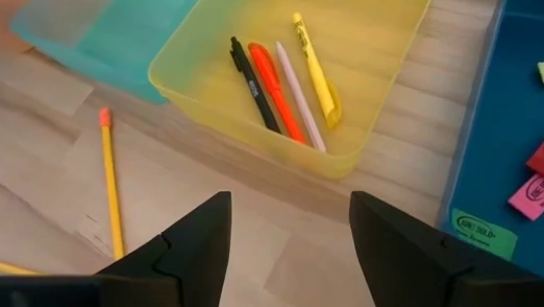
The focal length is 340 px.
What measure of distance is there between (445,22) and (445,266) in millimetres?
331

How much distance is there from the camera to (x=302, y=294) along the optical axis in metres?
0.25

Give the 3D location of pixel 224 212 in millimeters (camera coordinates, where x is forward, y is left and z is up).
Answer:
(88, 12, -15)

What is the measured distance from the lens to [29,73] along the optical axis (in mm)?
407

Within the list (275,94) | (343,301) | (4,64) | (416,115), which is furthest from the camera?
(4,64)

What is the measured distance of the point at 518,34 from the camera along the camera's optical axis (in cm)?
30.5

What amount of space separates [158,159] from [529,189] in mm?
305

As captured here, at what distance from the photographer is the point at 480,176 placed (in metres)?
0.26

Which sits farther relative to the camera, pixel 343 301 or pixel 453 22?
pixel 453 22

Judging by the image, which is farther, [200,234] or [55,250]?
[55,250]

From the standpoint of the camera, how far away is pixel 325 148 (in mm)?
294

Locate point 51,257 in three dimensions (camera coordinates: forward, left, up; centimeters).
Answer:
(30.1, 19.9, -9.3)

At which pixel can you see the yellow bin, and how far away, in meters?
(245, 19), 0.365 meters

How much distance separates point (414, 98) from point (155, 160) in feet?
0.80

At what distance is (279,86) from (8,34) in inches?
15.76

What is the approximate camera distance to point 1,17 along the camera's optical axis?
18.42 inches

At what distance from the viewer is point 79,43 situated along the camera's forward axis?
0.41 m

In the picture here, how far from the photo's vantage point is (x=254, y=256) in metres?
0.27
